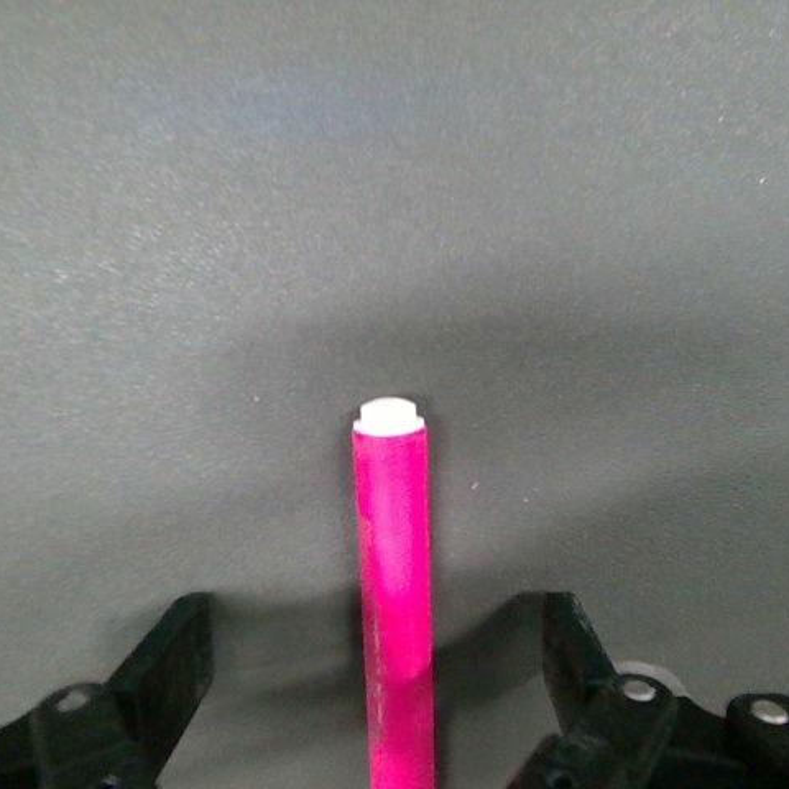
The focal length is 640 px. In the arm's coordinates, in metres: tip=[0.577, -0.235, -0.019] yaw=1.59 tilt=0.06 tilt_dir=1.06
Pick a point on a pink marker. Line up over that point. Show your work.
Pink marker: pixel (393, 576)
Spot straight below the gripper: (379, 642)
Gap right in the image ≈ 0.004 m
Gap up in the image ≈ 0.027 m
Image right, in the arm's axes = (cos(yaw), sin(yaw)) = (cos(1.59), sin(1.59)) = (-0.019, 1.000)
Image up, in the arm's axes = (-sin(yaw), cos(yaw)) = (-1.000, -0.019)
Move = gap right · image right + gap up · image up = 0.004 · (-0.019, 1.000) + 0.027 · (-1.000, -0.019) = (-0.027, 0.003) m
Target = tip + move = (0.577, -0.235) + (-0.027, 0.003) = (0.550, -0.232) m
Length of the move = √((-0.027)² + 0.003²) = 0.027 m
Lined up to begin with (within 0.02 m)? 0.027 ≥ 0.02, so no
